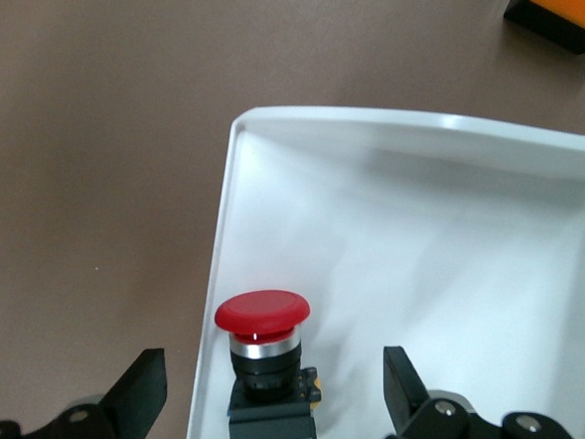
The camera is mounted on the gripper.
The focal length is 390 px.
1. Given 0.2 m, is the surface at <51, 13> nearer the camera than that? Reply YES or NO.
NO
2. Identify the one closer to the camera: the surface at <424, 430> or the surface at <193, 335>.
the surface at <424, 430>
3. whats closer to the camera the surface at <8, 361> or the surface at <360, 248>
the surface at <360, 248>
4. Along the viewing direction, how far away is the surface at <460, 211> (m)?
approximately 0.176 m
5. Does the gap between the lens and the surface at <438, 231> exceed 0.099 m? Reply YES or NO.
YES
